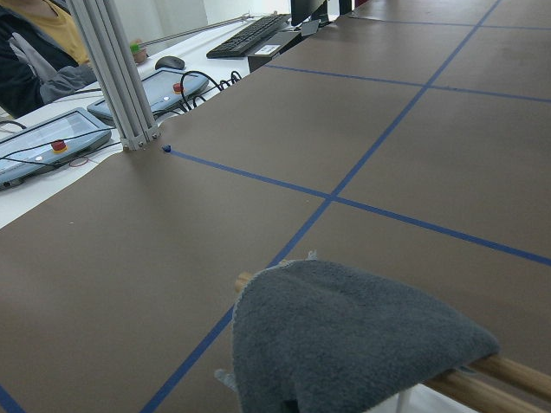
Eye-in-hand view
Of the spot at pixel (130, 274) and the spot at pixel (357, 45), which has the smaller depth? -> spot at pixel (130, 274)
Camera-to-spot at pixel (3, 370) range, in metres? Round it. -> 0.40
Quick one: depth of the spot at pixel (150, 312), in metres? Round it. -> 0.43
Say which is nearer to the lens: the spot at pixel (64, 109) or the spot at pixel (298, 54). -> spot at pixel (298, 54)
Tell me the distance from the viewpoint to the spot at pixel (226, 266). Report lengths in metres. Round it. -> 0.47
